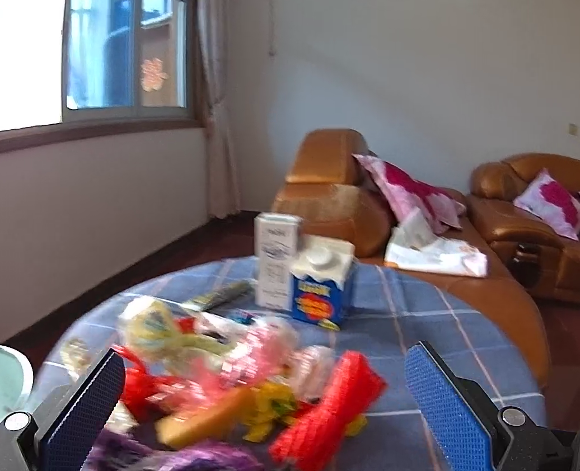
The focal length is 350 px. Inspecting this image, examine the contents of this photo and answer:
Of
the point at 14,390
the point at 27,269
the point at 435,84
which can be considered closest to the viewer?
the point at 14,390

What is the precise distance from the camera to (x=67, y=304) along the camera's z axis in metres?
1.39

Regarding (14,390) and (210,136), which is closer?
(14,390)

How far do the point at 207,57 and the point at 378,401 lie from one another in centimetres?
260.4

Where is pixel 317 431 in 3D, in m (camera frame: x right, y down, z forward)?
(0.024, 0.148, 0.232)

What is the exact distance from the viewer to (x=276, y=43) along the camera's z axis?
8.261 ft

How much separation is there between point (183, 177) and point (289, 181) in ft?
3.69

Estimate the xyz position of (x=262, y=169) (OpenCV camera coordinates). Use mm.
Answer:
(-226, -551, 2832)

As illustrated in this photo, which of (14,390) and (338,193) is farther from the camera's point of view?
(338,193)

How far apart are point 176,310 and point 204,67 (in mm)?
2394

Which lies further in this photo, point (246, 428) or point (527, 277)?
point (527, 277)

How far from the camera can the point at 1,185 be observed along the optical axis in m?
0.99

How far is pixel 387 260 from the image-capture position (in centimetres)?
121.9

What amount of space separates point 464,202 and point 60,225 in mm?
2437

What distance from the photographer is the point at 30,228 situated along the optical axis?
1.17 metres

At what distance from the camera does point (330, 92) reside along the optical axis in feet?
8.36

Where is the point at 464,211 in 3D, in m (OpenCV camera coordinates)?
(1.133, -0.165, 2.031)

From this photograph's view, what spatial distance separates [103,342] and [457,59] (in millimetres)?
2823

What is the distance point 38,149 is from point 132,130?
656 millimetres

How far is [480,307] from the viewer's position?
90.8cm

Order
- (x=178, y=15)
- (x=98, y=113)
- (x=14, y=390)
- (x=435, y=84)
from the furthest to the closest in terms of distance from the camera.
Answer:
1. (x=435, y=84)
2. (x=178, y=15)
3. (x=98, y=113)
4. (x=14, y=390)

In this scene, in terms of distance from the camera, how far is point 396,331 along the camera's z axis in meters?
0.43

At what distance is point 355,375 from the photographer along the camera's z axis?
260mm
